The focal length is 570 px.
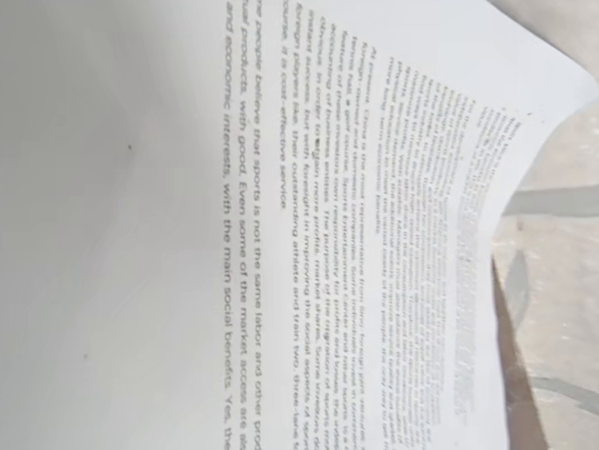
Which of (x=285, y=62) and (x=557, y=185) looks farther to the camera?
(x=557, y=185)

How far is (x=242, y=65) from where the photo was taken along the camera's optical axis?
14.9 cm

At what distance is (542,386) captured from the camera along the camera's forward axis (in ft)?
1.690

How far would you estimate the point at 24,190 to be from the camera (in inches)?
3.72

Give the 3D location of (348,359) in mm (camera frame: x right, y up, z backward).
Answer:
(16, -44, -197)

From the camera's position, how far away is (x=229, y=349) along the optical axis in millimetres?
142

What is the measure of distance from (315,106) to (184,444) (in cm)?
10.1

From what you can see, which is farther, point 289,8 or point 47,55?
point 289,8

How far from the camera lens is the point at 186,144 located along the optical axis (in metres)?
0.131

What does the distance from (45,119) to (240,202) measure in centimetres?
5.8

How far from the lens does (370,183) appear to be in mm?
211

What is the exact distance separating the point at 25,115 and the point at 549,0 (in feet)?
0.822

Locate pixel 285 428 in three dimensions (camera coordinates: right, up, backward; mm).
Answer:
(-5, -56, -163)

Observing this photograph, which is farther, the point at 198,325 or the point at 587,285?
the point at 587,285

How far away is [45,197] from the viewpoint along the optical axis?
0.322 ft

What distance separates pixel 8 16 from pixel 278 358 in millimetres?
104

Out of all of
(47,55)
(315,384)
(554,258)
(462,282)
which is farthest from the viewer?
(554,258)

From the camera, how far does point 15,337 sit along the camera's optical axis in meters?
0.092

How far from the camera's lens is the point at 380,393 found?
0.218 m

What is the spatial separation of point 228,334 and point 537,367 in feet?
1.374

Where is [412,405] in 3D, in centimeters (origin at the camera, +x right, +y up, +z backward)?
(4.7, -7.3, -24.7)

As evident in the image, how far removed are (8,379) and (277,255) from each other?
0.084 metres

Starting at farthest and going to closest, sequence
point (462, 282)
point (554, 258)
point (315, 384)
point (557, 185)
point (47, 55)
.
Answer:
point (554, 258) > point (557, 185) > point (462, 282) > point (315, 384) > point (47, 55)
